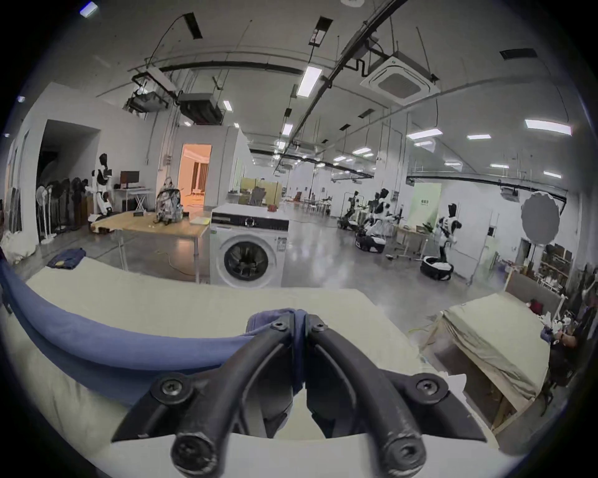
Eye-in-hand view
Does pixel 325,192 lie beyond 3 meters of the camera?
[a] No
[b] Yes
[b]
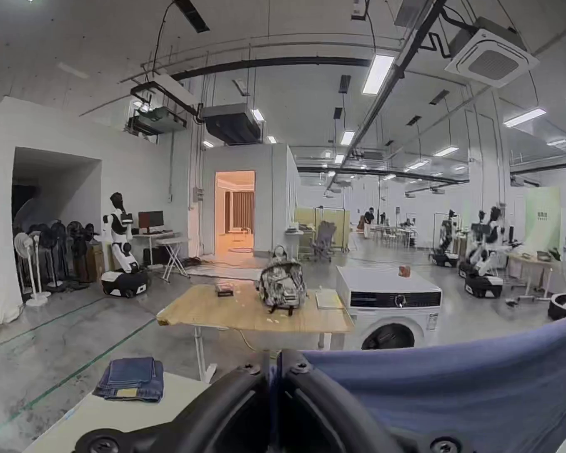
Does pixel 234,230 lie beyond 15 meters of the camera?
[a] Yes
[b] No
[b]
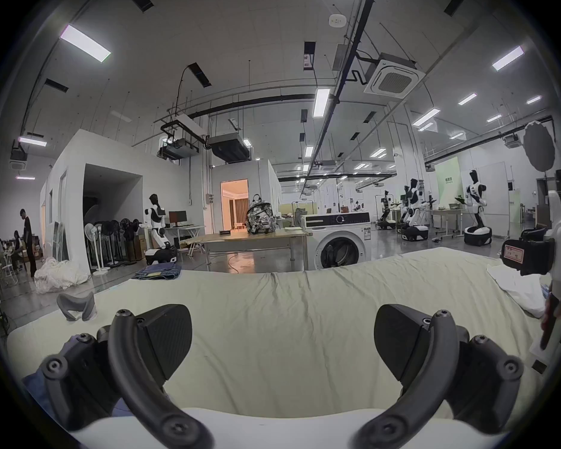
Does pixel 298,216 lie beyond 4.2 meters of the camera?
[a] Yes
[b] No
[a]
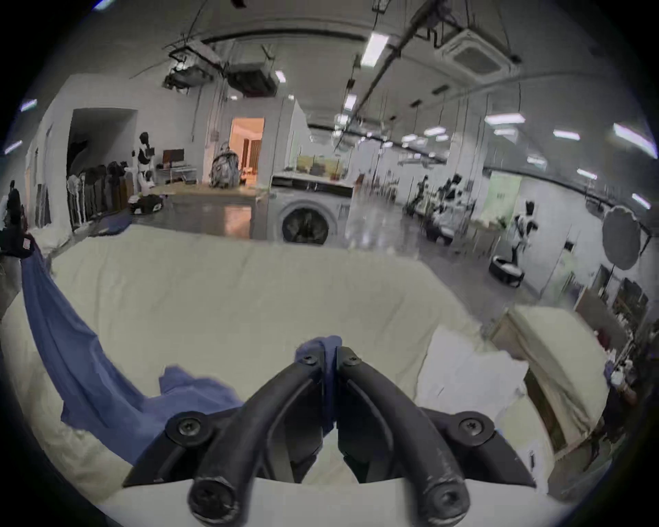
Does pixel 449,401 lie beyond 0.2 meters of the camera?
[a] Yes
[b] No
[a]
